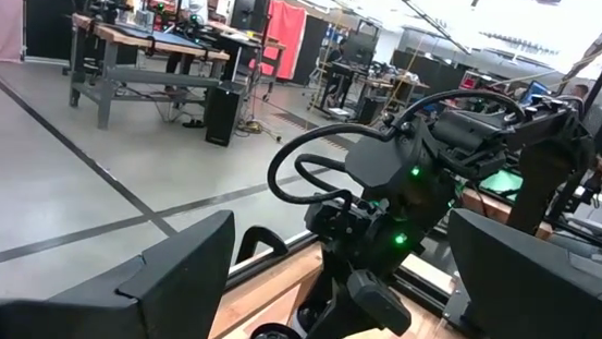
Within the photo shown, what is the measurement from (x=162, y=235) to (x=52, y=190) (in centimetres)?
75.9

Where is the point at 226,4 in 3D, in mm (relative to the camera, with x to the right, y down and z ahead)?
(-921, -2051, 4389)

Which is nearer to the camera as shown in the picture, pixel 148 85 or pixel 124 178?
pixel 124 178

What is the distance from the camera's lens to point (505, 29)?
4.629 m

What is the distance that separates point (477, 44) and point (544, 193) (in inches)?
202.65

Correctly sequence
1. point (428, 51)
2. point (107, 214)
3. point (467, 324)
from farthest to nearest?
1. point (428, 51)
2. point (107, 214)
3. point (467, 324)

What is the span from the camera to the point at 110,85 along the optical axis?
3169 mm

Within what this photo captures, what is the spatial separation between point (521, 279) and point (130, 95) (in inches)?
151.77

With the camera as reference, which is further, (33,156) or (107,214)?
(33,156)

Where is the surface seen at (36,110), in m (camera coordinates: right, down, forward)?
(-2.336, -0.520, 3.158)

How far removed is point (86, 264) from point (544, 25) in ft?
17.861

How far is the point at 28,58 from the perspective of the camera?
3978 millimetres

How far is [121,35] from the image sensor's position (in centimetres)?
299.9

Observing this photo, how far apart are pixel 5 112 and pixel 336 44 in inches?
168.45

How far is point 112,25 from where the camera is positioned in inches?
126.18

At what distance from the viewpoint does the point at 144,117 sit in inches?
150.02

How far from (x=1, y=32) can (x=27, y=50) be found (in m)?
0.260

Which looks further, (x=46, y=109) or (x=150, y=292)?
(x=46, y=109)

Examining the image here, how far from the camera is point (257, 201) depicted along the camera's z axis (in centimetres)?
281.1

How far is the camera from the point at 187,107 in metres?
4.126

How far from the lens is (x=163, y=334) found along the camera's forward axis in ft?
0.222

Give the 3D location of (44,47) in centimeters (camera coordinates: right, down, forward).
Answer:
(-288.8, -137.3, 400.8)

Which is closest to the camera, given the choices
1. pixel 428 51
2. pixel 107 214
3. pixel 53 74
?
pixel 107 214
